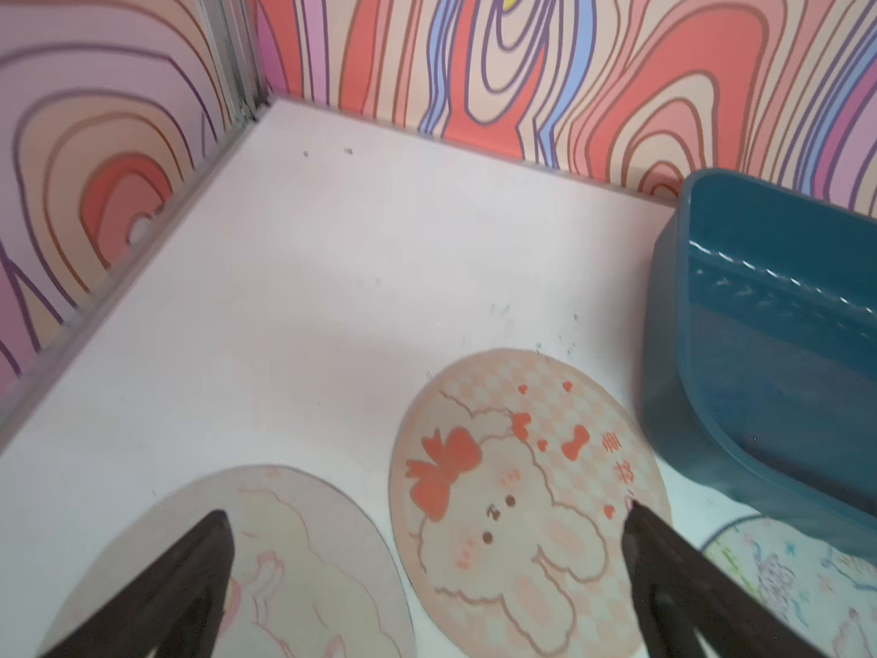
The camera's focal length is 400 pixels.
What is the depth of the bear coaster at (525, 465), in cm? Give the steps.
Actual span ≈ 17.6 cm
Edge pixels: (390, 509), (669, 509)
Span in the image = 669 - 390 = 279 px
Distance from the camera = focal length · actual span / span in the image = 400 · 17.6 / 279 = 25.2 cm
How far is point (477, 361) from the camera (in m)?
0.290
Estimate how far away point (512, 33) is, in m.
0.358
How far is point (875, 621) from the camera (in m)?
0.234
